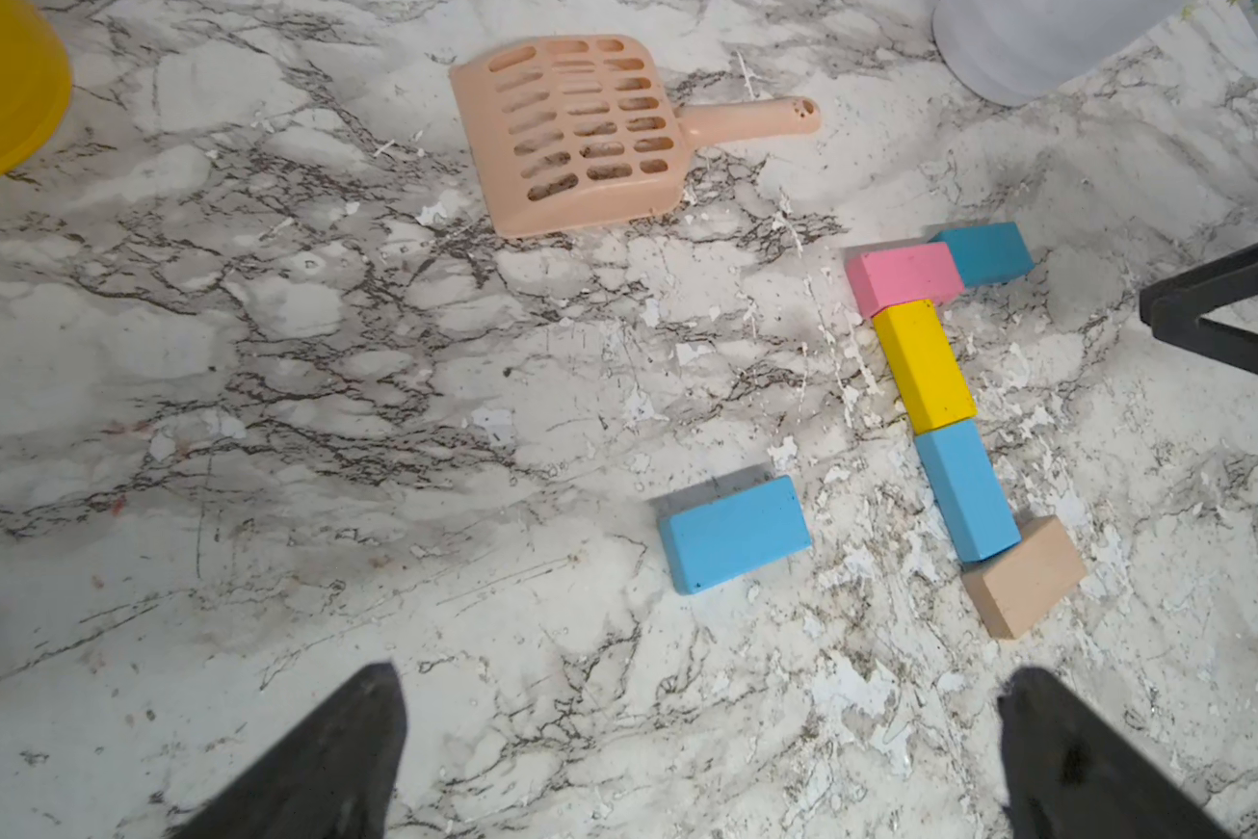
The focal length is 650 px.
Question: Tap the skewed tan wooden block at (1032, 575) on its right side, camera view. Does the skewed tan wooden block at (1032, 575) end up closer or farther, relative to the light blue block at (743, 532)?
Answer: Closer.

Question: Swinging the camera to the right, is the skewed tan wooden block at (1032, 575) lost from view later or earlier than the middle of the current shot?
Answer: Later.

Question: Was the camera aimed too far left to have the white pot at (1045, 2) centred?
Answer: Yes.

